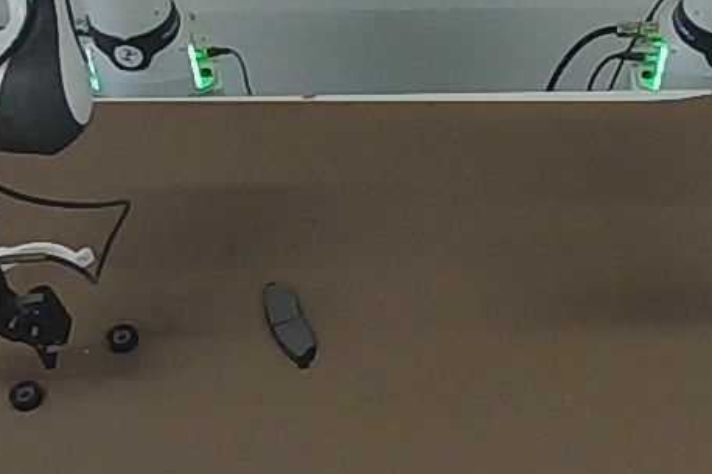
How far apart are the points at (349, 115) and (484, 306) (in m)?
0.338
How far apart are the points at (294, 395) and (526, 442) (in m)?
0.243
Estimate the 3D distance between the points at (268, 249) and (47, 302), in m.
0.295
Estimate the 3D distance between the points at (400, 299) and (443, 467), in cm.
20.8
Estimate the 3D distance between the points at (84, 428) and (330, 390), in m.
0.248
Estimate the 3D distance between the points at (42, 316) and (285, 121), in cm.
46.5
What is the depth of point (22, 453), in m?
0.941
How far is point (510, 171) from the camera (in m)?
1.175
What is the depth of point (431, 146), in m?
1.202
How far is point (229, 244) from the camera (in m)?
1.102
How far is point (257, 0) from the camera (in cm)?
186.6
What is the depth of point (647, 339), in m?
1.036
